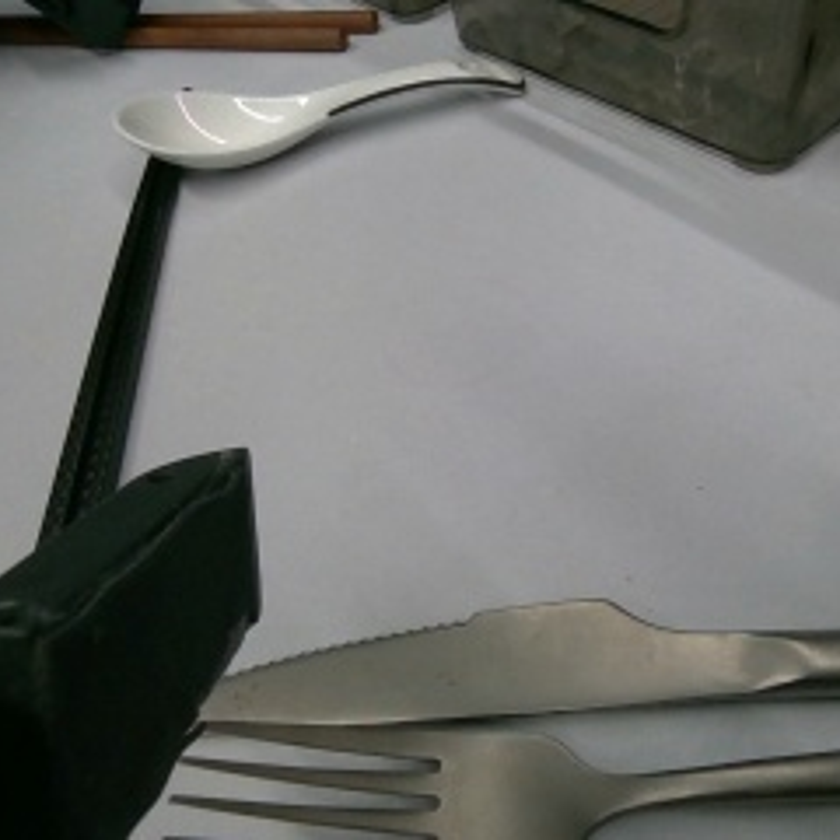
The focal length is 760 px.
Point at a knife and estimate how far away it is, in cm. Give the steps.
Position in the image: (544, 656)
Endpoints: (600, 603), (605, 704)
Size in pixels = √((605 - 600)² + (704 - 603)²) = 101 px
True size ≈ 1.8 cm
Depth = focal length · true size / size in pixels = 760 · 1.8 / 101 = 13.5 cm
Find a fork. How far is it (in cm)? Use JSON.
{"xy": [498, 785], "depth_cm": 12.5}
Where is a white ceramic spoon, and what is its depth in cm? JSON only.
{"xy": [204, 131], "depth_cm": 25.3}
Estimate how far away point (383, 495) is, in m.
0.166
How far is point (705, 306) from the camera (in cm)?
19.0
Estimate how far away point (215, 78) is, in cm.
30.4
